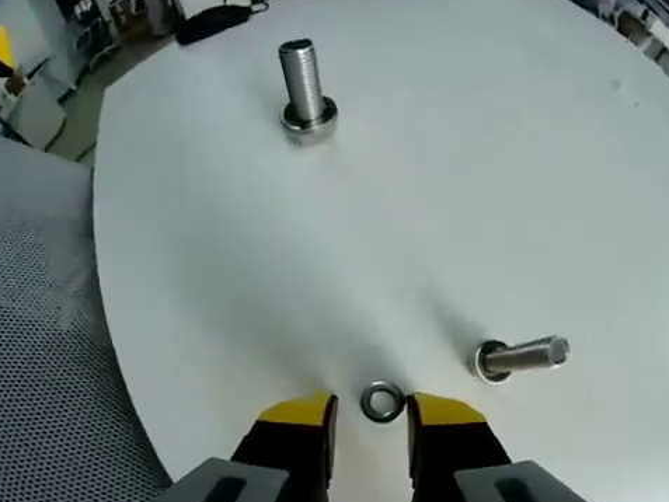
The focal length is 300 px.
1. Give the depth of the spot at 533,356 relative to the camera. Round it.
3 inches
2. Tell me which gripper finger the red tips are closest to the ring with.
The tips are yellow, not red.
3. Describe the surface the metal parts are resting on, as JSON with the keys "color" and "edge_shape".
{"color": "white", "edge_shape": "curved"}
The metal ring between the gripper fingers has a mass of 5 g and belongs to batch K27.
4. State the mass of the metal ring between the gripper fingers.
The metal ring has a mass of 5 g.
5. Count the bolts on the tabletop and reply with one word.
Two
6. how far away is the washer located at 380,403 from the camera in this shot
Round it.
5 inches
